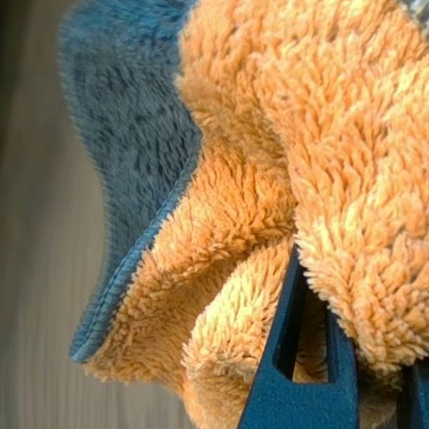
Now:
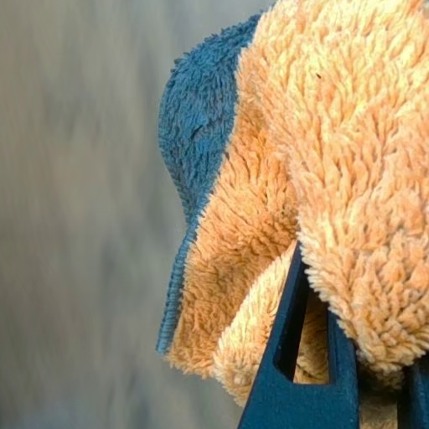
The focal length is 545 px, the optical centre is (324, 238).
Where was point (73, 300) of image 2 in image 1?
out of view
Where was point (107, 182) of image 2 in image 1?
out of view
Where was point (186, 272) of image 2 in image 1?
moved
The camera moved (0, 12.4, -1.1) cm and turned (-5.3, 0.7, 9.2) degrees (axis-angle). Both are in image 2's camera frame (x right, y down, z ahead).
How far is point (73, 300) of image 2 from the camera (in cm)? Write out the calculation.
Match in image 1: out of view, so can't triangulate
Depth by eye ≈ 23.5 cm
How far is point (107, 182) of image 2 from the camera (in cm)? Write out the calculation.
Match in image 1: out of view, so can't triangulate
Depth by eye ≈ 19.2 cm
